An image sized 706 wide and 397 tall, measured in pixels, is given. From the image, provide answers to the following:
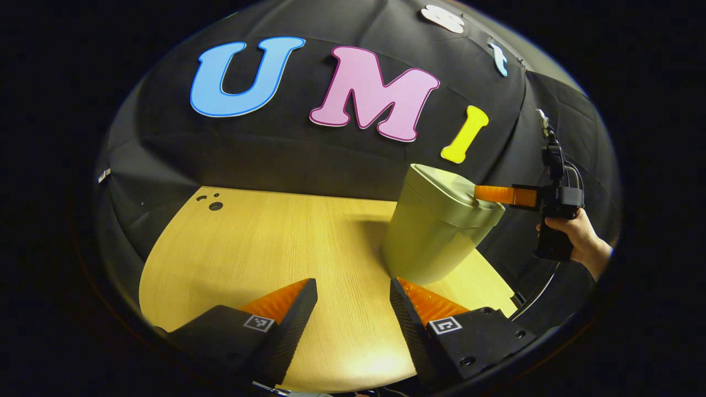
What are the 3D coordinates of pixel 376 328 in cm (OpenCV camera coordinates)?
(4.6, 28.7, 26.6)

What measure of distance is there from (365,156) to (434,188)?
1.007ft

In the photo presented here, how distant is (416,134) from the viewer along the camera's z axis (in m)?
0.50

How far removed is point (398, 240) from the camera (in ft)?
1.29

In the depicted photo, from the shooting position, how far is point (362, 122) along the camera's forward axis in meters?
0.45

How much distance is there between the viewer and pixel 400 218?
39.7cm

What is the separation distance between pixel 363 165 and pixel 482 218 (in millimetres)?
399

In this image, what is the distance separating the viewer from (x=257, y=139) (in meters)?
0.41

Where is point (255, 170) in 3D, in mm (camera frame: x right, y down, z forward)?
(-308, -114, 488)

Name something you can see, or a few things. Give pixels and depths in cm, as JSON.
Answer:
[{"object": "pale green desktop bin", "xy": [433, 237], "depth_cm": 28.5}, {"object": "wooden table", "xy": [248, 248], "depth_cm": 36.9}]

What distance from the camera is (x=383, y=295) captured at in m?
0.35

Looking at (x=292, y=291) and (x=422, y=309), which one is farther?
(x=292, y=291)

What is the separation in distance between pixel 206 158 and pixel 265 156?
21.6cm

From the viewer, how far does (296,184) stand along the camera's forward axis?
568 millimetres

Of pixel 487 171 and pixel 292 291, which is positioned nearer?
pixel 292 291

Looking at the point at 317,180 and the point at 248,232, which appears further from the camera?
the point at 317,180

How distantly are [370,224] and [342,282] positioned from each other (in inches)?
10.59

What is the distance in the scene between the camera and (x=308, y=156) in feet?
1.62
